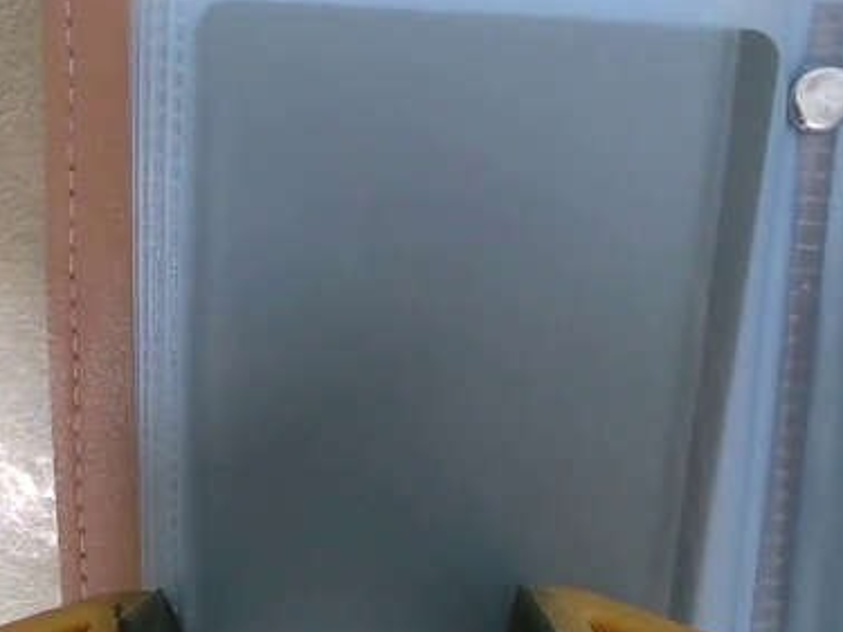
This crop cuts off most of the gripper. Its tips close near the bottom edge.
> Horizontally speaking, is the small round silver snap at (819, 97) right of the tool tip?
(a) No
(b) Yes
b
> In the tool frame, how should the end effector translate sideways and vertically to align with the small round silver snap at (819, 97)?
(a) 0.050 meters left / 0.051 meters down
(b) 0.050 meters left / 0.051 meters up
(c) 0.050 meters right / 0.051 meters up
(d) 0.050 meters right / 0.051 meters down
c
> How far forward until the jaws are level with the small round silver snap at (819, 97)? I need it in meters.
0.026 meters
